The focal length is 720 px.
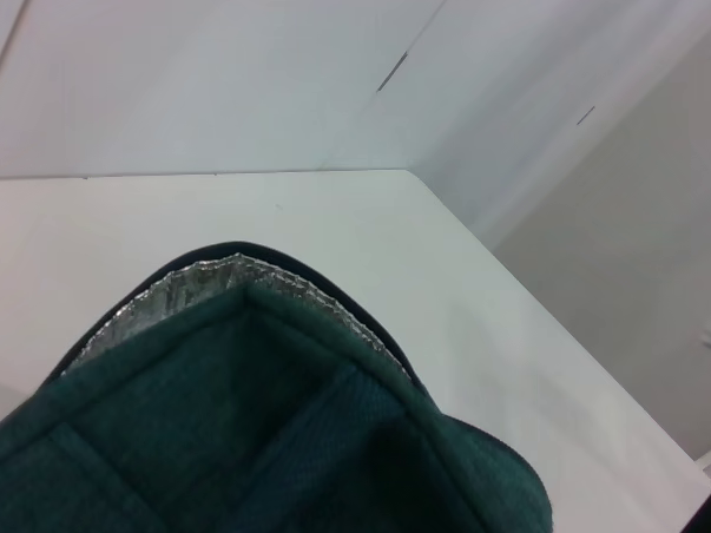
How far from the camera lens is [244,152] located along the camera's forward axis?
1.998 ft

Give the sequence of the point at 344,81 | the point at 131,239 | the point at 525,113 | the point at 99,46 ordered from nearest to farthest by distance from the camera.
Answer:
the point at 99,46, the point at 131,239, the point at 344,81, the point at 525,113

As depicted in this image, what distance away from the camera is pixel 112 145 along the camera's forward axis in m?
0.484

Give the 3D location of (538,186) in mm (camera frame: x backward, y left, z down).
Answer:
(-1513, -380, -166)

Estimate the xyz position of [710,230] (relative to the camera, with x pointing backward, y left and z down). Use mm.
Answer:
(-1464, -708, -72)

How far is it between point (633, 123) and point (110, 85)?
1265mm

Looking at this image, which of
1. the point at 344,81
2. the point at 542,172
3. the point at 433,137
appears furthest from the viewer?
the point at 542,172

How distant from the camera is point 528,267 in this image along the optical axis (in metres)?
1.604

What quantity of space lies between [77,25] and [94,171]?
131mm

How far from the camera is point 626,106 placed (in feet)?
4.639

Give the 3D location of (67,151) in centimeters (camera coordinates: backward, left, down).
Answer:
(-46.0, 18.4, -7.4)

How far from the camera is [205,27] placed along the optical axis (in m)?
0.451

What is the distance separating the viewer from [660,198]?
4.868ft

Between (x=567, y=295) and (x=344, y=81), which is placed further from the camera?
(x=567, y=295)

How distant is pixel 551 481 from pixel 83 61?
473 mm

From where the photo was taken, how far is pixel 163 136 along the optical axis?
51.4 centimetres

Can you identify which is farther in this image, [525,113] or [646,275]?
[646,275]

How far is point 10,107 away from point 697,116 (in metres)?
1.360

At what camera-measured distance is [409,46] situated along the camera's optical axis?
25.62 inches

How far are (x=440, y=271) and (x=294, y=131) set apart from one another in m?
0.232

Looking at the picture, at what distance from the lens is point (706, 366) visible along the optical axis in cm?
151.6

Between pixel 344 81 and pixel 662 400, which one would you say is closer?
pixel 344 81

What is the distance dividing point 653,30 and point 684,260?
54.2 cm
